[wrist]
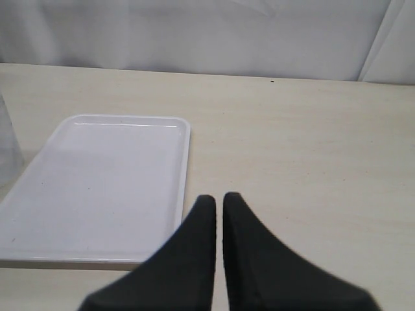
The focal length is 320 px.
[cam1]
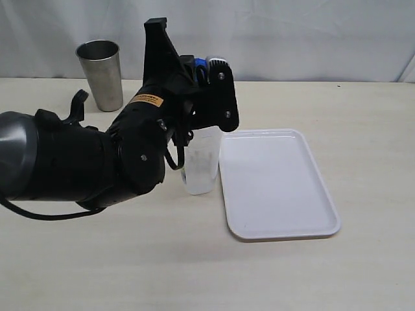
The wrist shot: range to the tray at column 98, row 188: 15.7 inches
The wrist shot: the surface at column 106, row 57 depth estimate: 28.0 inches
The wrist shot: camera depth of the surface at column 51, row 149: 18.1 inches
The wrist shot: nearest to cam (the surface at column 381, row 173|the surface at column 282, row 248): the surface at column 282, row 248
